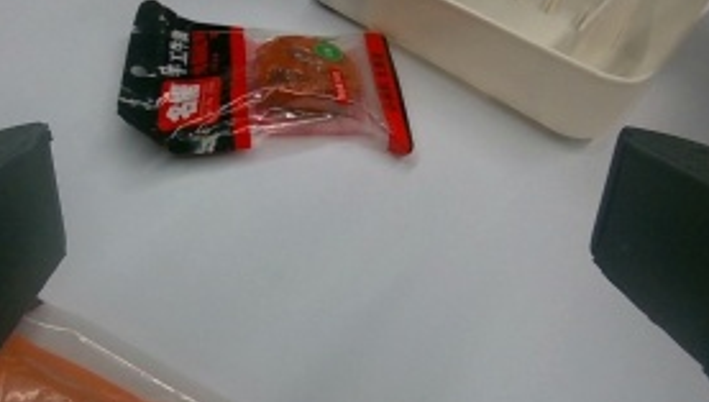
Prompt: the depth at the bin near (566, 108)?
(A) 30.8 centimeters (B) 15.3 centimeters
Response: A

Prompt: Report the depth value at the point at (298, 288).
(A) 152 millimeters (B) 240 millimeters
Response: B

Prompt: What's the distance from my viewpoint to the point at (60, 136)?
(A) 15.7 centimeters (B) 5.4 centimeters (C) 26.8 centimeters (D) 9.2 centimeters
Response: C

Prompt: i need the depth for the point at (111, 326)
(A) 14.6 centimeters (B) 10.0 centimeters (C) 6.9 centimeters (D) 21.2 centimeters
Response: D

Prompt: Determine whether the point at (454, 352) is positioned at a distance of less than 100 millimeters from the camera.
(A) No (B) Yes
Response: A

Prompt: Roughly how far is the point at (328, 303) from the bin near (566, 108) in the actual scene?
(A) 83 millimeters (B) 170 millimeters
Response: B

